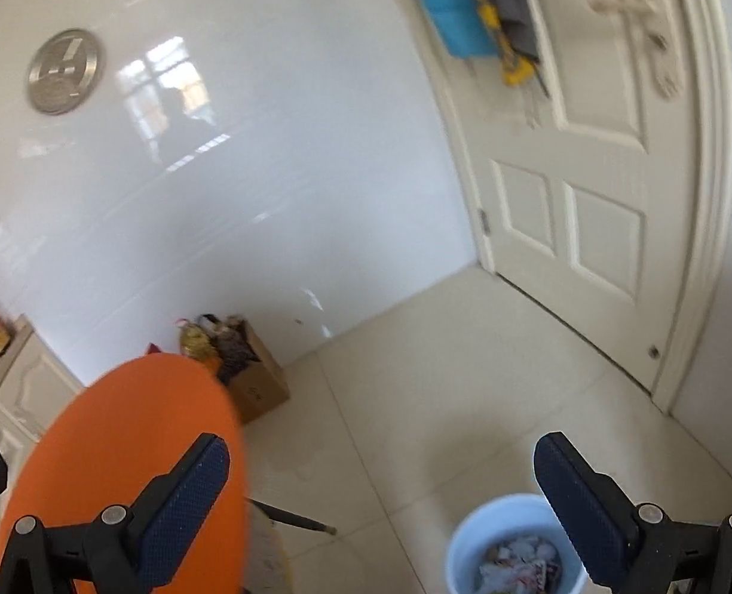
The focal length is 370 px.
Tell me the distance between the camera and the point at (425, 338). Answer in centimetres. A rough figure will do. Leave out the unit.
131

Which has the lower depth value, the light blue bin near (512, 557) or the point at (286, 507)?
light blue bin near (512, 557)

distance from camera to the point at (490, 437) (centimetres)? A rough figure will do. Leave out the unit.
92

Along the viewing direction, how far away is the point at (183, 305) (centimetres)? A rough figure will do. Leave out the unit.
118

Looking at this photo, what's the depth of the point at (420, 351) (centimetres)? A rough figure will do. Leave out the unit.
127

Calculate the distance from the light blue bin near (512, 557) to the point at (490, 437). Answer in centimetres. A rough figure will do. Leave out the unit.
36

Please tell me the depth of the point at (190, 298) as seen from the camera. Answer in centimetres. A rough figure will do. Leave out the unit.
118

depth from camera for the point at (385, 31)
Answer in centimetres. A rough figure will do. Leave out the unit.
99

